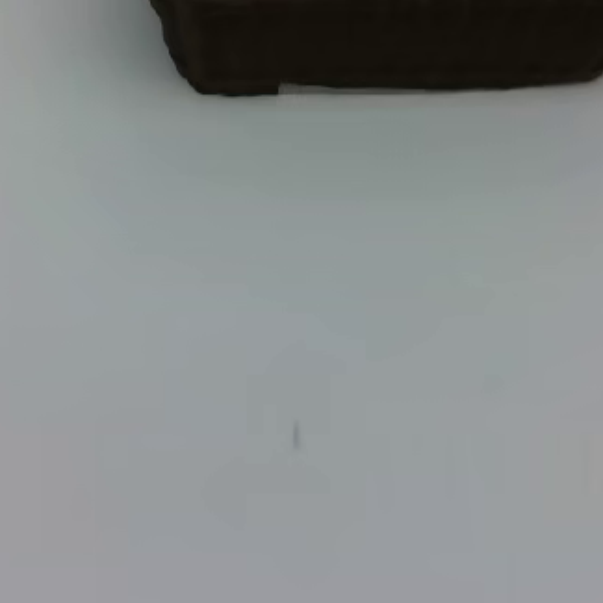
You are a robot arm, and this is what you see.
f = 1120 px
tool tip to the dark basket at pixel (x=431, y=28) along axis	43.2 cm.
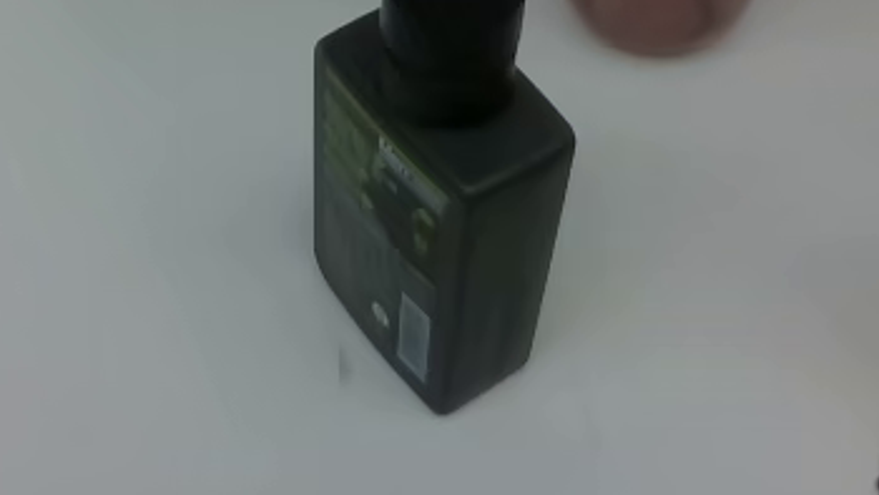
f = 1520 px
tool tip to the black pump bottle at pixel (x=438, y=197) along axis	20.2 cm.
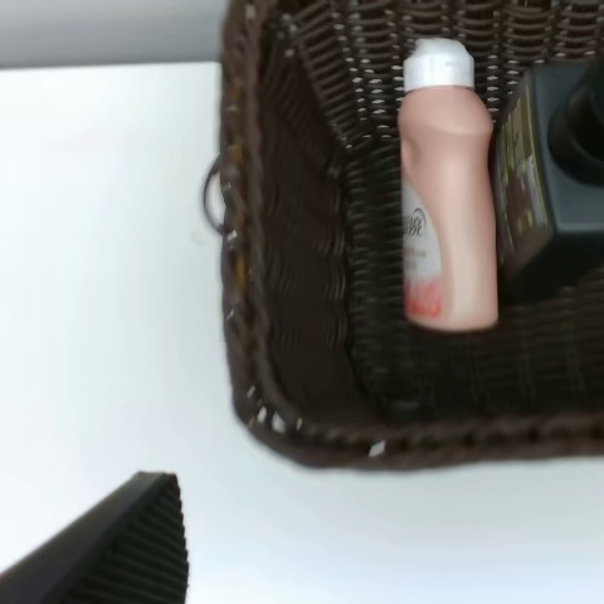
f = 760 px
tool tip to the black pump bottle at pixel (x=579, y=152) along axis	12.5 cm.
